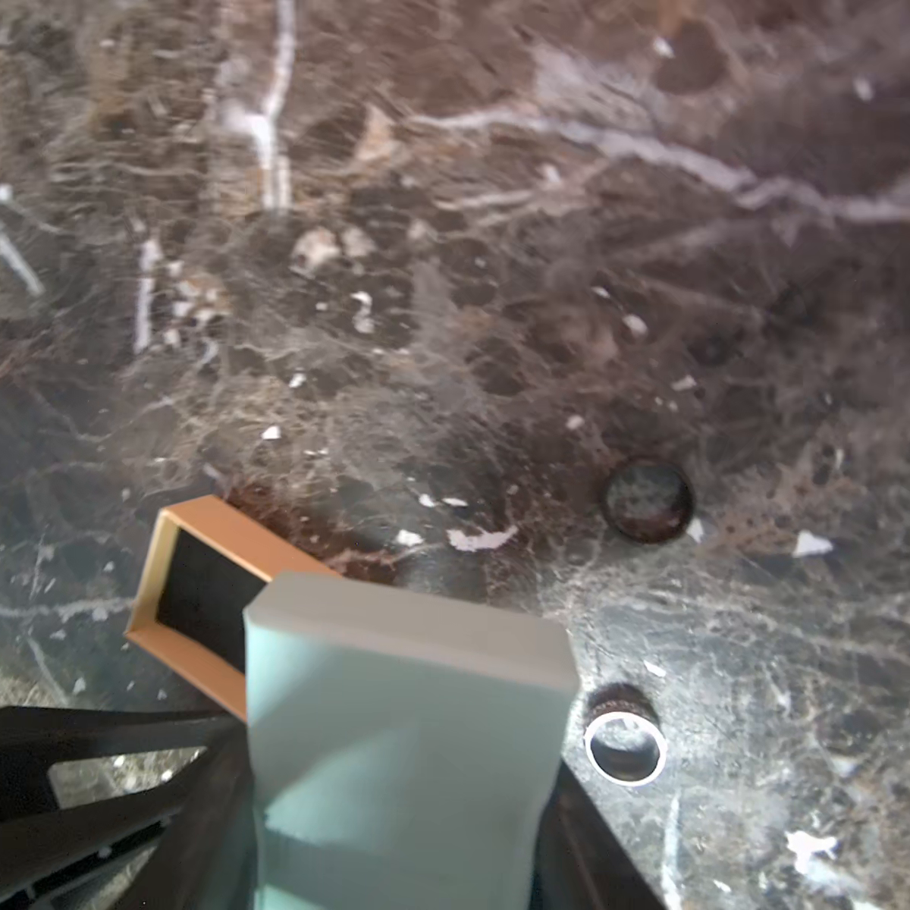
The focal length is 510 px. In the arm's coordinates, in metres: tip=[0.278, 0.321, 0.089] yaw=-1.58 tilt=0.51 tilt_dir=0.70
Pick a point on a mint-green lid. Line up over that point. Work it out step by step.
Mint-green lid: pixel (403, 669)
Spot straight below the gripper: (385, 760)
Offset right in the image ≈ 0.008 m
Offset up in the image ≈ 0.024 m
Image right, in the arm's axes = (cos(yaw), sin(yaw)) = (cos(-1.58), sin(-1.58)) = (-0.009, -1.000)
Image up, in the arm's axes = (-sin(yaw), cos(yaw)) = (1.000, -0.009)
Move = offset right · image right + offset up · image up = 0.008 · (-0.009, -1.000) + 0.024 · (1.000, -0.009) = (0.024, -0.008) m
Goal = tip + move = (0.278, 0.321) + (0.024, -0.008) = (0.302, 0.313) m
Distance to move = √(0.024² + (-0.008)²) = 0.025 m
Lined up before the move (within 0.02 m)? 0.025 ≥ 0.02, so no
